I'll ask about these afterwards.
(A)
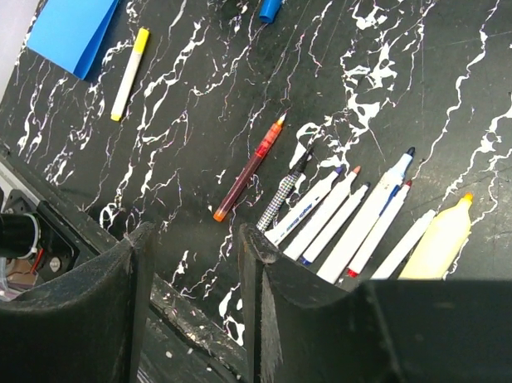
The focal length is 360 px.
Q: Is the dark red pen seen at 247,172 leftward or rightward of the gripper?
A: Right
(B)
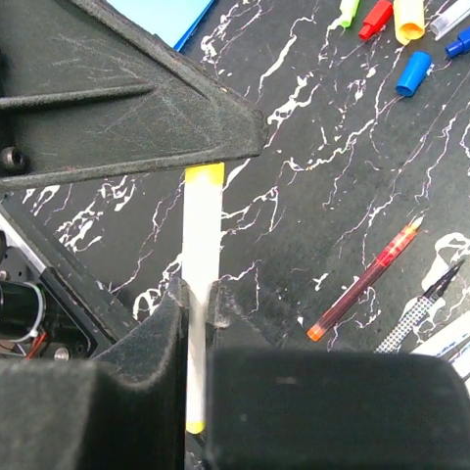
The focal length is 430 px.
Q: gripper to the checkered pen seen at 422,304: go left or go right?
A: Right
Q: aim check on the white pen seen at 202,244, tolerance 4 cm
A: Yes
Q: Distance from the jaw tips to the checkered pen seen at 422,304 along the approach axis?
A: 7.0 cm
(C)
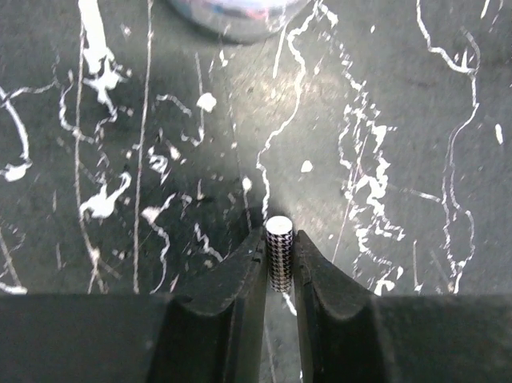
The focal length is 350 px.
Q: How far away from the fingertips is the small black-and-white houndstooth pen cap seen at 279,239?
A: 2.2 cm
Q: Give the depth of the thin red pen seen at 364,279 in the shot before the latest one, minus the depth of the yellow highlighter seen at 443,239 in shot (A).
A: 6.3 cm
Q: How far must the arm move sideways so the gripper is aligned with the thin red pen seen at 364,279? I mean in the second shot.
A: 11.2 cm to the right
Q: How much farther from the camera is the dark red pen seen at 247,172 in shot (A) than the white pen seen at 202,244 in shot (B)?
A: 21.5 cm
